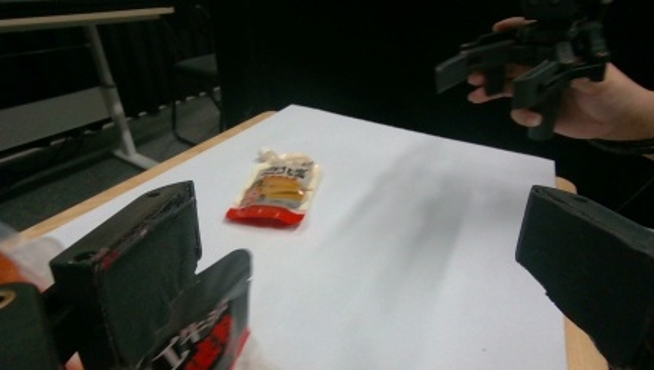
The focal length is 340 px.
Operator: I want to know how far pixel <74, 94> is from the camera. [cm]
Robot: 147.1
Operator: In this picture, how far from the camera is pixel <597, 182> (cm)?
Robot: 108.2
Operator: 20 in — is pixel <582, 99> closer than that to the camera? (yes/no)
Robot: yes
